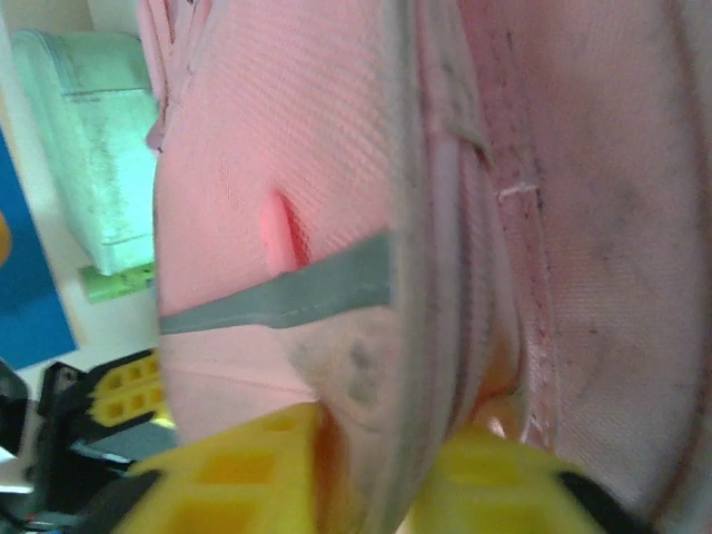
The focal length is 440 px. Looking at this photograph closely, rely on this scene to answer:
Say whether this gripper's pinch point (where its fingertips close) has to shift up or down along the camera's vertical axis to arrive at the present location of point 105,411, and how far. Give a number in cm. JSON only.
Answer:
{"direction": "down", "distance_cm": 4.4}

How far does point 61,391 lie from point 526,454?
27.9cm

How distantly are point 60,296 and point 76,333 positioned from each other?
0.07 meters

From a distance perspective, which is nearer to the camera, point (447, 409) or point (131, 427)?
point (447, 409)

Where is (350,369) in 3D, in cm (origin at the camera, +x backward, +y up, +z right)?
(-8.0, -1.9, -0.1)

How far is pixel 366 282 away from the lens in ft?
0.27

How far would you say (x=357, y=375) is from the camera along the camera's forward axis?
0.08m

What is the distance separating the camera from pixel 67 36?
0.41 metres

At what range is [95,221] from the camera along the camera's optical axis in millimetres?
463

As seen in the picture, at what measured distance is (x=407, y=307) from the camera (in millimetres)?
72

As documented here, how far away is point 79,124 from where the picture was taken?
416mm

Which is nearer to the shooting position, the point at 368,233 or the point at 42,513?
the point at 368,233

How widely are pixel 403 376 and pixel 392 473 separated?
1.5 centimetres

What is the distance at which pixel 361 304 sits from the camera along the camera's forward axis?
0.270 feet

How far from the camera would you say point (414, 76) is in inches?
3.09

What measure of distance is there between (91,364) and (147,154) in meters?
0.43

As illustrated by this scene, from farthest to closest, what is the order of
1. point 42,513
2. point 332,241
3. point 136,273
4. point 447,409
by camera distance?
point 136,273 > point 42,513 > point 332,241 > point 447,409

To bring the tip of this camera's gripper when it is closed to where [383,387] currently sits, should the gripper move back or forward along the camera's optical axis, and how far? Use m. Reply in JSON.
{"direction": "back", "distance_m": 0.022}

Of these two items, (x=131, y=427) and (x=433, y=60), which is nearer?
(x=433, y=60)

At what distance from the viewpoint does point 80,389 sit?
0.24m

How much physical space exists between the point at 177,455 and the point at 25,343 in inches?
29.17

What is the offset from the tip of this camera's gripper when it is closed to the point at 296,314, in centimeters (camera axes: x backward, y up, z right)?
(-1.1, 2.2, -1.5)

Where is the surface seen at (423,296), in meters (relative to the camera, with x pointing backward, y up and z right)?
(-0.073, -0.005, 0.012)

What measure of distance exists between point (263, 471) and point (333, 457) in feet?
0.04

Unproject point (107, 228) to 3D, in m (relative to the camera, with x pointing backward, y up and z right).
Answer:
(-0.466, 0.041, -0.264)

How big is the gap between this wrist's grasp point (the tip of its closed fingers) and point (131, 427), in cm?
18.3

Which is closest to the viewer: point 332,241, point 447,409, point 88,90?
point 447,409
